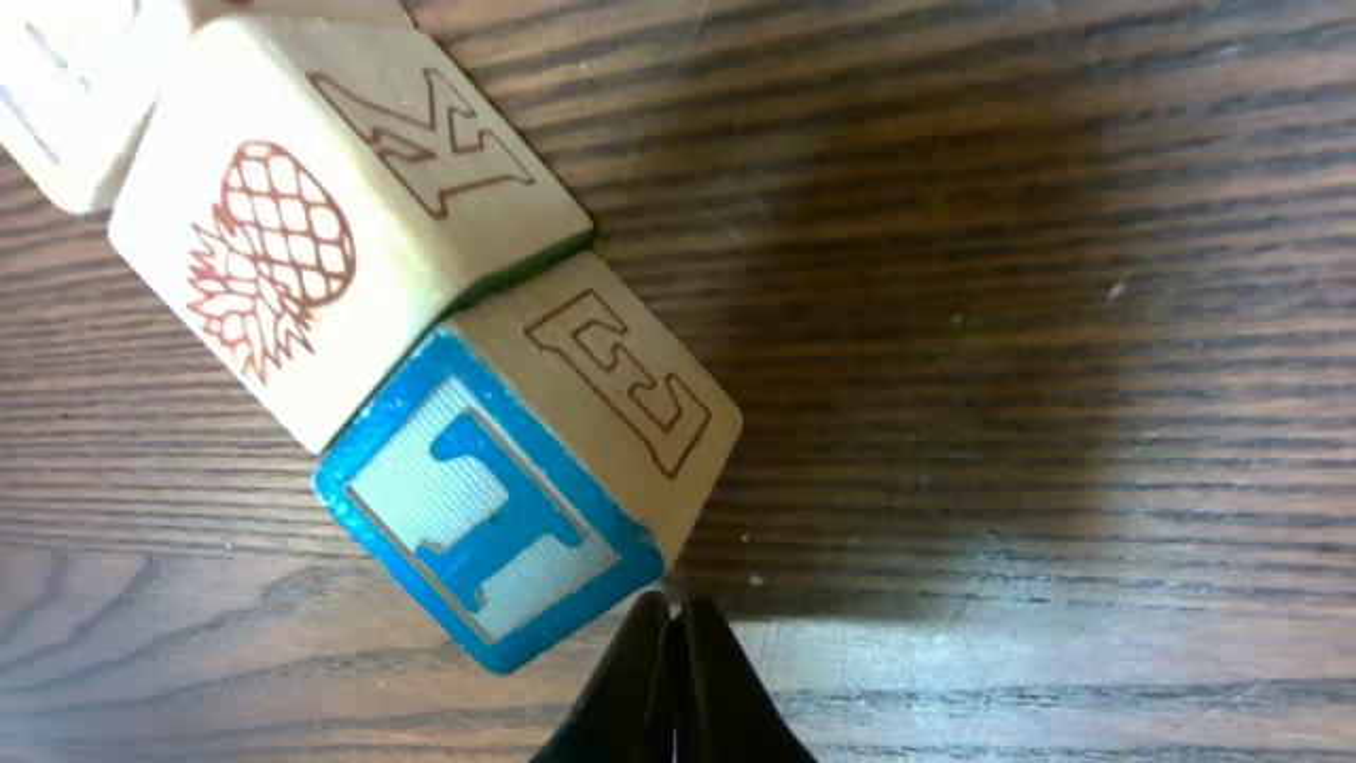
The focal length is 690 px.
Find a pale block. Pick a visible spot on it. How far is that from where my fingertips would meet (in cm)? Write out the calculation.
Where the fingertips would meet: at (670, 631), depth ≈ 9.5 cm
Pale block: at (342, 200), depth ≈ 6.2 cm
Forward = object depth − fingertip depth = 6.2 − 9.5 = -3.3 cm
Right of the fingertips ≈ -3.0 cm
Down from the fingertips ≈ -5.1 cm
Distance = √(forward² + right² + down²) = √((-3.3)² + (-3.0)² + (-5.1)²) = 6.8 cm
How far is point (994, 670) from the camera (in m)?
0.09
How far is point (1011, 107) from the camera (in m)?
0.07
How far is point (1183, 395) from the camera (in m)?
0.07
